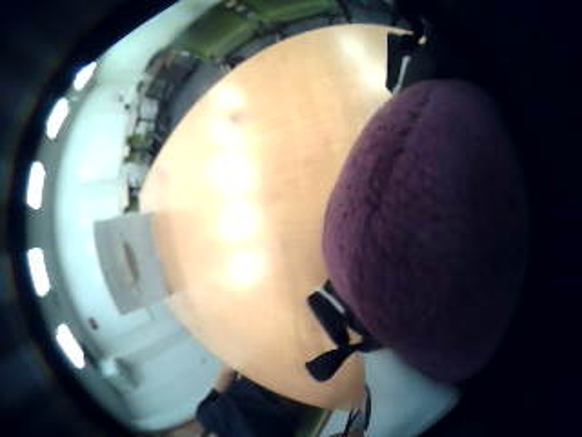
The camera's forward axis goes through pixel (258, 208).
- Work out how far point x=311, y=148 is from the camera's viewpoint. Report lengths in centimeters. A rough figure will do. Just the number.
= 8
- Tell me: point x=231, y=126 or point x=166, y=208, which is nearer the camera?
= point x=231, y=126
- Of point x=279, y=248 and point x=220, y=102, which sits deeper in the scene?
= point x=220, y=102
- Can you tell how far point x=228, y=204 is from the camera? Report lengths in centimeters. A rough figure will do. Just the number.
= 13
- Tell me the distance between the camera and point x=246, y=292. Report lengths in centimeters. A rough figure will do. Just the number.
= 13
